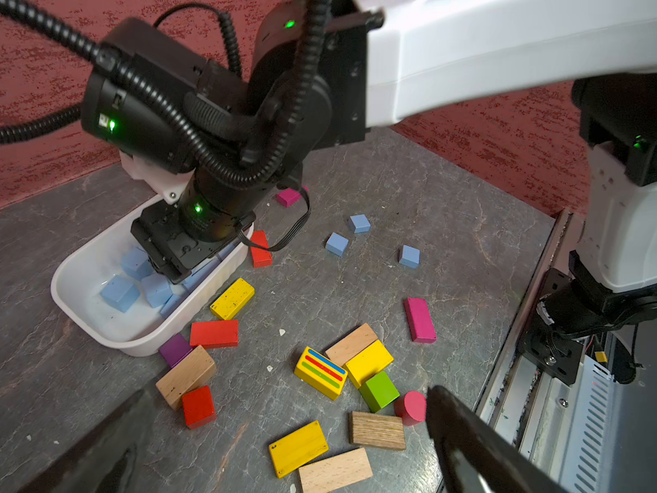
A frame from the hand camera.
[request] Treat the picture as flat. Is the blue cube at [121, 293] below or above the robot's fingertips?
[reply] above
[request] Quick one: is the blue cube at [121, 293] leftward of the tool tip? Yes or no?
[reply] yes
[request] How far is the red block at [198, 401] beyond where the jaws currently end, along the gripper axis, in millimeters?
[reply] roughly 133mm
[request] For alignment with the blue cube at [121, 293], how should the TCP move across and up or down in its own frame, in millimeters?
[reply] 220mm to the left; 130mm down
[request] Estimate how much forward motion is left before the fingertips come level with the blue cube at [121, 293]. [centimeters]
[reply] roughly 23.4cm
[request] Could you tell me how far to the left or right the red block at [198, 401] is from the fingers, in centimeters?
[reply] 9.8cm to the left
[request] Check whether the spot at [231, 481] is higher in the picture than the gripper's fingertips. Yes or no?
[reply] no
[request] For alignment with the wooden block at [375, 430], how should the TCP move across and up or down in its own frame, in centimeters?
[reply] 9.7cm to the right; 22.7cm down
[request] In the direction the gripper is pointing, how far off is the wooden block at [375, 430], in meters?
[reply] roughly 0.126m
